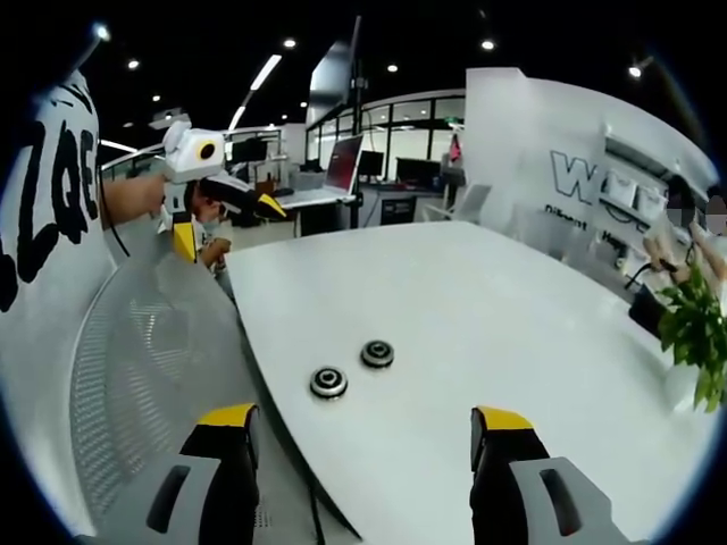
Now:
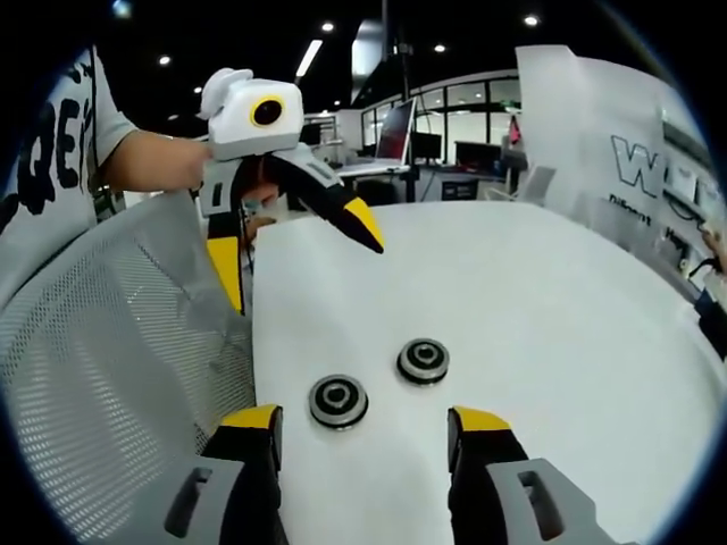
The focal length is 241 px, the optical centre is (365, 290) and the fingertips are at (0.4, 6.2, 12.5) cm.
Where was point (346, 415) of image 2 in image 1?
[335, 389]
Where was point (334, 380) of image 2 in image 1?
[325, 369]
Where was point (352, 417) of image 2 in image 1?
[339, 390]
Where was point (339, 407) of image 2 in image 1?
[330, 384]
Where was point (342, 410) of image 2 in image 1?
[332, 386]
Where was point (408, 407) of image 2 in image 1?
[372, 383]
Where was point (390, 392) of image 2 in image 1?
[358, 374]
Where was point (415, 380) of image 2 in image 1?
[373, 366]
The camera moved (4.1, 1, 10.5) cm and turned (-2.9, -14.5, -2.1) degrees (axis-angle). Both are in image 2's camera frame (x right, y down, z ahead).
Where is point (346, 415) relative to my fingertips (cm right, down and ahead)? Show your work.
Match in image 1: (335, 389)
Lens distortion: small
With the camera's turn undone = (335, 389) rotated by (2.9, 14.5, 2.1) degrees = (393, 375)
Parallax in x = 393 - 346 = 47 px
Pixels from centre = 393 - 365 = 28 px
Depth = (focal length * move right - pixels from centre * move ahead) / parallax = (241 * 4.1 - 28 * 10.5) / 47 = (988.1 - 294) / 47 = 694.1 / 47 = 14.8 cm
Right of the camera: about -1.3 cm
Down from the camera: about 8.5 cm
Offset = (right, down, depth) - fingertips = (-1.3, 8.5, 14.8) - (0.4, 6.2, 12.5) = (-1.7, 2.3, 2.3) cm
Between the fingers? no
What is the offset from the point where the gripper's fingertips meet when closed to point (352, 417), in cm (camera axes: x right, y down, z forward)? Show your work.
Match in image 1: (339, 390)
Lens distortion: small
With the camera's turn undone = (339, 390) rotated by (2.9, 14.5, 2.1) degrees = (397, 376)
Parallax in x = 397 - 352 = 45 px
Pixels from centre = 397 - 365 = 32 px
Depth = (focal length * move right - pixels from centre * move ahead) / parallax = (241 * 4.1 - 32 * 10.5) / 45 = (988.1 - 336) / 45 = 652.1 / 45 = 14.5 cm
Right of the camera: about -0.9 cm
Down from the camera: about 8.5 cm
Offset = (right, down, depth) - fingertips = (-0.9, 8.5, 14.5) - (0.4, 6.2, 12.5) = (-1.3, 2.3, 2.0) cm
Between the fingers? no
